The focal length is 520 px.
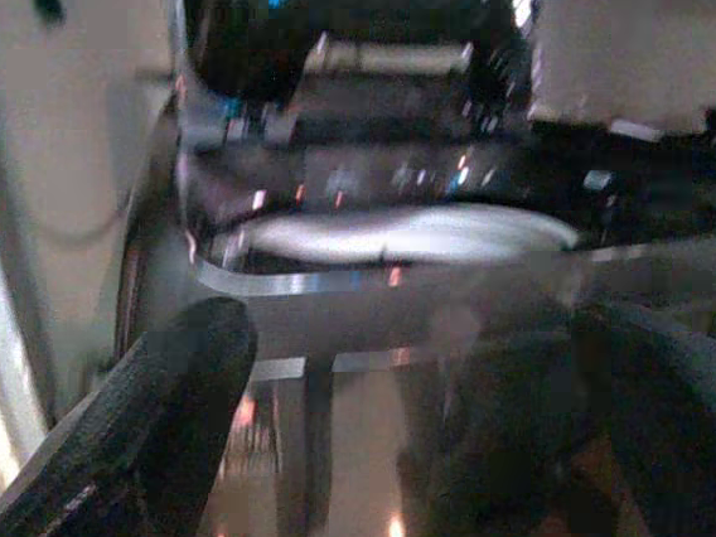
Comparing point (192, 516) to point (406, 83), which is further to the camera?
point (406, 83)

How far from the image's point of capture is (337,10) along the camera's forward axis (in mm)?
597

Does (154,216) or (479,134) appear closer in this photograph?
(154,216)

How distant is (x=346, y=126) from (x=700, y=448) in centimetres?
62.8

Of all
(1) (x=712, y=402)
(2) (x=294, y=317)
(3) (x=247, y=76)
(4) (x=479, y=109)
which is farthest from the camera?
(4) (x=479, y=109)

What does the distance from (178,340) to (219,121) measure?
0.558 meters

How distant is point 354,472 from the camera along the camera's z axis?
315 mm

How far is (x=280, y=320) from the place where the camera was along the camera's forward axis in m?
0.267

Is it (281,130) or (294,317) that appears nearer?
(294,317)

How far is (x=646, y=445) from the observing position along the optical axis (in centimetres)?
7.8

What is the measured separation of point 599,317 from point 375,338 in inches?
7.85

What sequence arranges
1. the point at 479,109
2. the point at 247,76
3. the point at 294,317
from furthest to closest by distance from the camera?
the point at 479,109, the point at 247,76, the point at 294,317

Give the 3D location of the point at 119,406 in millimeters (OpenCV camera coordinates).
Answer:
(-30, 18, 66)

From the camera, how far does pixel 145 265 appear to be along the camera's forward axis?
0.265 metres

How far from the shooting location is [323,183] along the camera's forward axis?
0.670 metres

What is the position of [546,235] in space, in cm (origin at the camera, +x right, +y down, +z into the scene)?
(25.4, -4.4, 68.1)

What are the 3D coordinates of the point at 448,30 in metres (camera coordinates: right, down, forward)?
(0.117, -0.307, 0.659)

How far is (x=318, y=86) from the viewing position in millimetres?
632

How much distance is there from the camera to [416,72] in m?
0.674

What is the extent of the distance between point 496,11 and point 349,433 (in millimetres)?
592

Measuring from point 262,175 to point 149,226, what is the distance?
0.353m

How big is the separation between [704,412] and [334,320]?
21.9cm

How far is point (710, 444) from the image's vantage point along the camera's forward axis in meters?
0.064
